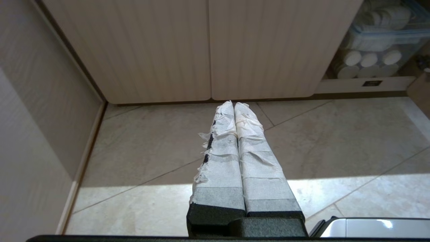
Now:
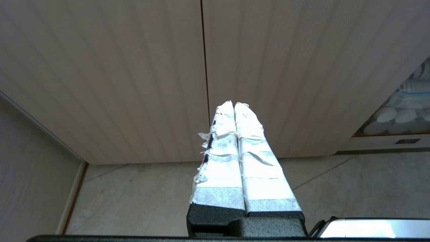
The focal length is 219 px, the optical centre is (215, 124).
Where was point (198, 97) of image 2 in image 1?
[201, 26]
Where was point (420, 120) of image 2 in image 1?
[382, 65]
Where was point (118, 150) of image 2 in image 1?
[134, 85]
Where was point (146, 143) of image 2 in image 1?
[158, 77]
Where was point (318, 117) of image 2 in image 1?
[295, 50]
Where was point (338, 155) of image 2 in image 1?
[317, 100]
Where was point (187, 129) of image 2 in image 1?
[191, 62]
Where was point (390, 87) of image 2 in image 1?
[345, 19]
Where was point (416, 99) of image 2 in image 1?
[372, 38]
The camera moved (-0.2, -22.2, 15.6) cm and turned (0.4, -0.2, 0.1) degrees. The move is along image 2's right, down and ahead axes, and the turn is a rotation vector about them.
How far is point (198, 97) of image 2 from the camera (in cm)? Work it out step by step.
Same point in image 1: (201, 26)
Lens distortion: small
Corrected for the turn = (201, 26) rotated by (-0.4, 0.2, -0.1) degrees = (202, 28)
Parallax in y = 28 - 97 = -69 px
Pixels from centre = 28 - 124 = -96 px
Depth = (focal length * move down - pixels from centre * move ahead) / parallax = (219 * (-22.2) - (-96) * 15.6) / (-69) = (-4861.8 - (-1497.6)) / (-69) = -3364.2 / (-69) = 48.8 cm
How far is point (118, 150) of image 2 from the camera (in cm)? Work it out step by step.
Same point in image 1: (134, 85)
Lens distortion: small
Corrected for the turn = (134, 85) rotated by (-0.4, 0.2, -0.1) degrees = (135, 87)
Parallax in y = 87 - 150 = -63 px
Pixels from centre = 87 - 124 = -37 px
Depth = (focal length * move down - pixels from centre * move ahead) / parallax = (219 * (-22.2) - (-37) * 15.6) / (-63) = (-4861.8 - (-577.2)) / (-63) = -4284.6 / (-63) = 68.0 cm
